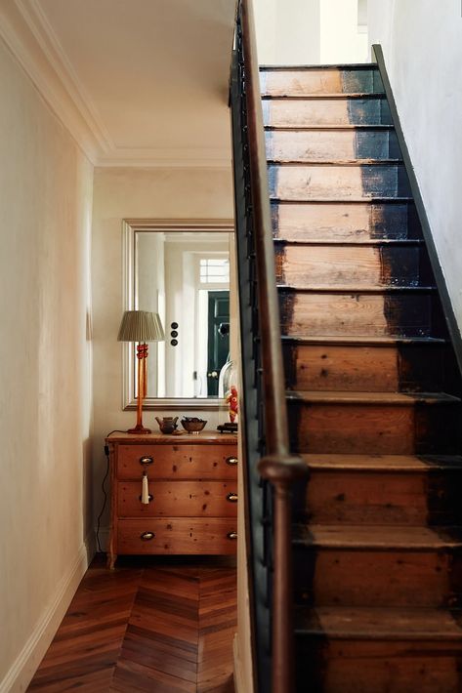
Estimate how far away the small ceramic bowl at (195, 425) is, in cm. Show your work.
Edges: (180, 423), (207, 423)
Real size ≈ 17.8 cm
Size in the image = 207 - 180 = 27 px
Focal length ≈ 680 px
Distance from the camera = focal length · real size / size in the image = 680 · 17.8 / 27 = 448.3 cm
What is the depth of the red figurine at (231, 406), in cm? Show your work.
Edges: (233, 385), (233, 423)
Real size ≈ 26.4 cm
Size in the image = 423 - 385 = 38 px
Distance from the camera = focal length · real size / size in the image = 680 · 26.4 / 38 = 472.4 cm
